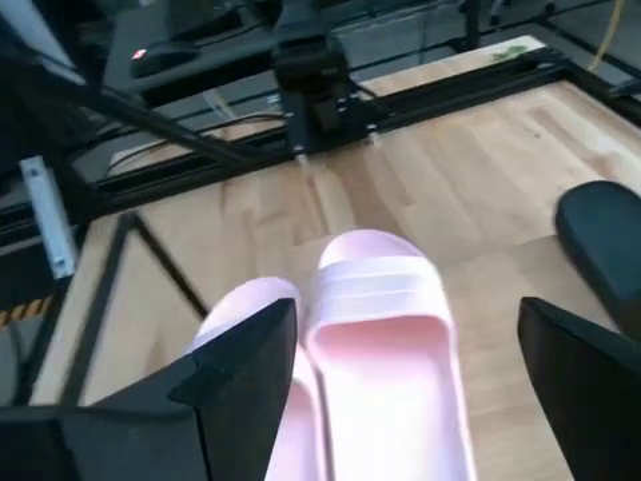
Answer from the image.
Depth reading at the surface at [386, 404] in centimetres?
About 26.8 centimetres
Tell me how far it is between the surface at [170, 282] and the surface at [297, 54]. Answer in centimetres.
About 31.0 centimetres
Need to know the nearer one: the surface at [454, 75] or the surface at [630, 295].
The surface at [630, 295]
Does the surface at [170, 282] appear closer to the camera than the surface at [617, 421] in this picture?
No
If you stretched a string from the surface at [386, 404] straight to the surface at [617, 421], how long would it be in centimetres?
About 21.6 centimetres
